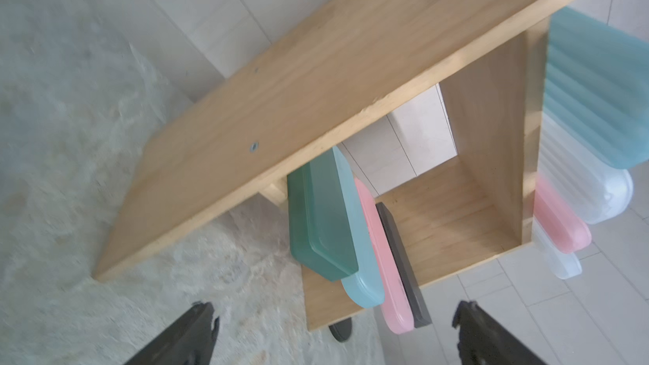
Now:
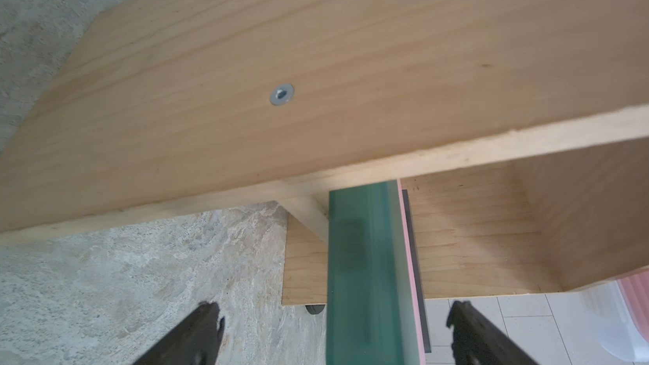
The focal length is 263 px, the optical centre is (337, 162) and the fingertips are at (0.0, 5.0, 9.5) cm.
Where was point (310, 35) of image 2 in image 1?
[263, 119]
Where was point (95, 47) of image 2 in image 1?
[152, 156]
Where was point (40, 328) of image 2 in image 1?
[142, 330]
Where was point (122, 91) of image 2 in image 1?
[177, 172]
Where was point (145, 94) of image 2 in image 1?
[189, 169]
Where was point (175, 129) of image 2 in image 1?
[209, 177]
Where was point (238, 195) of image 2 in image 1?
[241, 192]
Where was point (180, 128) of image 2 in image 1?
[211, 176]
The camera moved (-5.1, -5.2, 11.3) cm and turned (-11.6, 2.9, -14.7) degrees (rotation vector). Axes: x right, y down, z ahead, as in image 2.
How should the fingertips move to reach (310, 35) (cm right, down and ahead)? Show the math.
Match in image 1: (263, 119)
Lens distortion: small
With the camera's turn undone = (263, 119) rotated by (11.6, -2.9, 14.7) degrees = (265, 40)
Disparity in x = 265 − 310 = -45 px
Pixels from centre = 265 − 337 = -72 px
Depth = (focal length × move right − pixels from centre × move ahead) ÷ disparity = (263 × (-5.1) − (-72) × 11.3) ÷ (-45) = (-1341.3 − (-813.6)) ÷ (-45) = -527.7 ÷ (-45) = 11.7 cm
Right of the camera ≈ -1.2 cm
Down from the camera ≈ -5.3 cm
Offset = (right, down, depth) − fingertips = (-1.2, -5.3, 11.7) − (0.0, 5.0, 9.5) = (-1.2, -10.3, 2.2) cm
Between the fingers? no
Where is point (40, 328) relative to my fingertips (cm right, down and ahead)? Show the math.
Match in image 1: (142, 330)
Lens distortion: small
With the camera's turn undone = (142, 330) rotated by (11.6, -2.9, 14.7) degrees = (109, 217)
Disparity in y = 217 − 328 = -111 px
Pixels from centre = 217 − 162 = 55 px
Depth = (focal length × move down − pixels from centre × move ahead) ÷ disparity = (263 × (-5.2) − 55 × 11.3) ÷ (-111) = (-1367.6 − 621.5) ÷ (-111) = -1989.1 ÷ (-111) = 17.9 cm
Right of the camera ≈ -20.3 cm
Down from the camera ≈ 10.6 cm
Offset = (right, down, depth) − fingertips = (-20.3, 10.6, 17.9) − (0.0, 5.0, 9.5) = (-20.3, 5.6, 8.4) cm
Between the fingers? no
